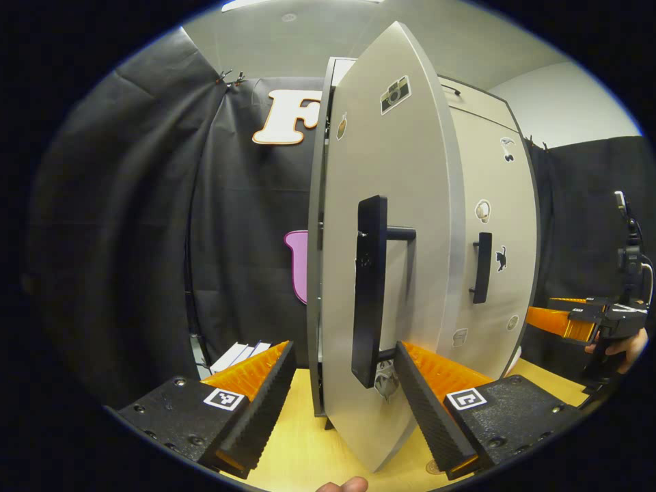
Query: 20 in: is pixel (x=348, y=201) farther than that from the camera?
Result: No.
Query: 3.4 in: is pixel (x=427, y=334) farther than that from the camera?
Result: Yes.
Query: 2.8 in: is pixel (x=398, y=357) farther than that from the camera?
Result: Yes.
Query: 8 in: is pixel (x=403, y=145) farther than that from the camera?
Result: No.
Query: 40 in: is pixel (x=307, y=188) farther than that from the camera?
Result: No.
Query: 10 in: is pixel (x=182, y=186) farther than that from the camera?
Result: Yes.
